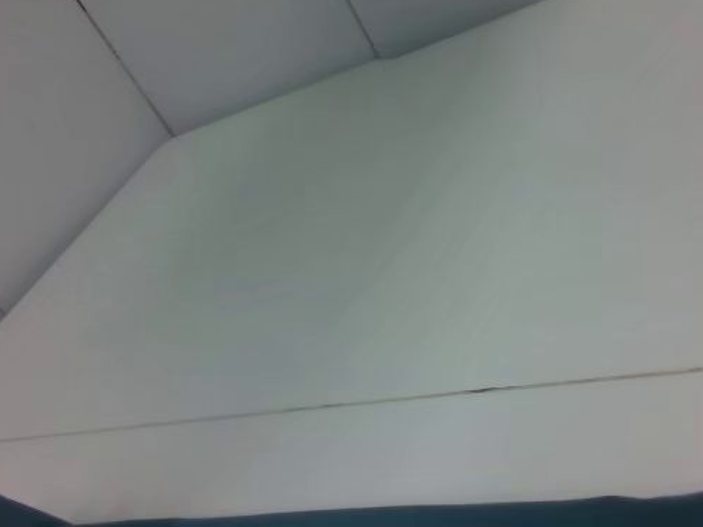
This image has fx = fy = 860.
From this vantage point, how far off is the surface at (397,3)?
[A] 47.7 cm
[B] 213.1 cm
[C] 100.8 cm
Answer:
[C]
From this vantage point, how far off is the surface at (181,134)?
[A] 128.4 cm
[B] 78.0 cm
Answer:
[A]
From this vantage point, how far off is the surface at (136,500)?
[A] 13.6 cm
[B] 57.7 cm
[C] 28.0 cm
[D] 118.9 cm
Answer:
[B]
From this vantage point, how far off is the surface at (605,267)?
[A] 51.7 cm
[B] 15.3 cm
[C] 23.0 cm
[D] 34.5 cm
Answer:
[A]
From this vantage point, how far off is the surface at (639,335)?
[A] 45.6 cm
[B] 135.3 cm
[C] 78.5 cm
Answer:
[A]
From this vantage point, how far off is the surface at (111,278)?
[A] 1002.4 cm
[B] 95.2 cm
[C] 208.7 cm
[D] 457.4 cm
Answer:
[B]
